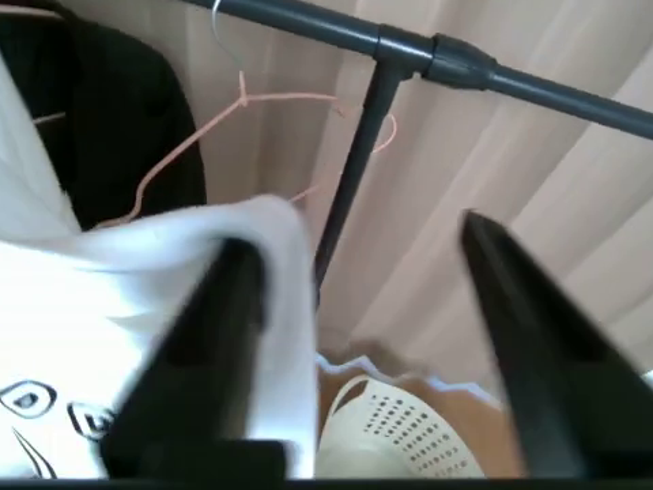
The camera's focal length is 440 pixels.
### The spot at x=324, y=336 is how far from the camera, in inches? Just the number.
50.8

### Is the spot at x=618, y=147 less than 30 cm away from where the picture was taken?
No.

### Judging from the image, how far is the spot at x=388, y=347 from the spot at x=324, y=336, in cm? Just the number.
18.9

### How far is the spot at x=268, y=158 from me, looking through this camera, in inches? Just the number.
31.4

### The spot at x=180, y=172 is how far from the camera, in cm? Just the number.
71.1

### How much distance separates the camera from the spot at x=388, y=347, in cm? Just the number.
128.4

